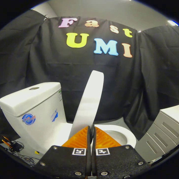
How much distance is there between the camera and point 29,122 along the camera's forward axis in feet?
0.543

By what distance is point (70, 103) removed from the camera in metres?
1.003

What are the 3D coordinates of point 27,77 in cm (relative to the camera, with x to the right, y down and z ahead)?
(-74.1, -18.2, 76.0)

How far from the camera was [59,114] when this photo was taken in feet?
1.316

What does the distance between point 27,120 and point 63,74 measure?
2.791 feet

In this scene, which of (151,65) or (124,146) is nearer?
(124,146)

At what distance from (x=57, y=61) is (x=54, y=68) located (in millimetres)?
109

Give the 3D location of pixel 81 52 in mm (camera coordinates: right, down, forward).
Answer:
(-111, -541, 954)

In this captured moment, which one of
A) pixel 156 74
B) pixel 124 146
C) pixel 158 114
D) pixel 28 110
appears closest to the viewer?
pixel 124 146

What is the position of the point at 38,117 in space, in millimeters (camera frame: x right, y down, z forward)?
(-169, 102, 215)

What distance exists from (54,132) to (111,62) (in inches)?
42.96

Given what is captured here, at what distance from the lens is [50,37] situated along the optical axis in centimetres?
82.2

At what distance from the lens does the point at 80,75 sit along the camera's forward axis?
980mm

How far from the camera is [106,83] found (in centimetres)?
104.8

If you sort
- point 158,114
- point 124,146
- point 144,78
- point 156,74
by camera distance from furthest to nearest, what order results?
point 144,78
point 156,74
point 158,114
point 124,146

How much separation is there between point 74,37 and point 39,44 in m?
0.504

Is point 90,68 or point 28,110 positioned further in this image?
point 90,68

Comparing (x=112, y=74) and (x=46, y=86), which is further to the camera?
(x=112, y=74)

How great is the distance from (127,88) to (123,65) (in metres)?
0.387

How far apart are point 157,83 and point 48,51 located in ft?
4.916

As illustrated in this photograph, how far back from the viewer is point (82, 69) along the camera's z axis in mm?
978

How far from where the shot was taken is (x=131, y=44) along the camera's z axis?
41.74 inches

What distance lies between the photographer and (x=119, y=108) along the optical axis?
1.136 meters
